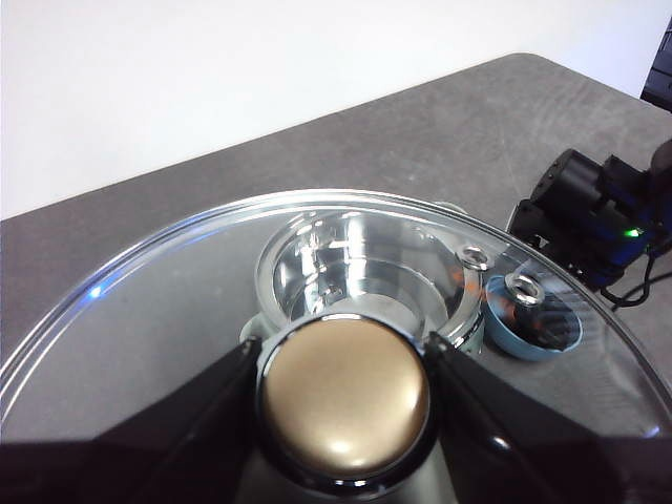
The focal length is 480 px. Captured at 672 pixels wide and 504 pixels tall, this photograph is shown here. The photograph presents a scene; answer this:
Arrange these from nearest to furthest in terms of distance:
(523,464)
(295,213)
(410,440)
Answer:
(523,464)
(410,440)
(295,213)

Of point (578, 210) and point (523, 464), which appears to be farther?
point (578, 210)

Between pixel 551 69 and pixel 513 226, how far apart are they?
0.783 meters

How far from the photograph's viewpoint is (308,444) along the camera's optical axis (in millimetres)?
97

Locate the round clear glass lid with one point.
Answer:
(169, 316)

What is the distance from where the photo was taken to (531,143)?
0.882m

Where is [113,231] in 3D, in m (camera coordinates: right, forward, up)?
(-0.363, 0.755, 0.034)

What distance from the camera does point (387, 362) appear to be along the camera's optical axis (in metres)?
0.107

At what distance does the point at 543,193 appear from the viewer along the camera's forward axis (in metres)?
0.436

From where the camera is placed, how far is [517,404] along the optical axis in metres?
0.090

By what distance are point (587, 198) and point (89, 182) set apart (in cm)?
76.9

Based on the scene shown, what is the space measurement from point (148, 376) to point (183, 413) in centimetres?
11.8

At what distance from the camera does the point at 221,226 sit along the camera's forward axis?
0.202 m

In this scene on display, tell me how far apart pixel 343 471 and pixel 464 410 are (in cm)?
2.7

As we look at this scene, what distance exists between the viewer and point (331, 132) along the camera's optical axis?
3.086ft

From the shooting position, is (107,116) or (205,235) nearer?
(205,235)

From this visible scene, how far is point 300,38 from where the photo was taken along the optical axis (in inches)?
33.77

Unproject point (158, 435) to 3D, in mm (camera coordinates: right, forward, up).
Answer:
(-31, 80, -31)
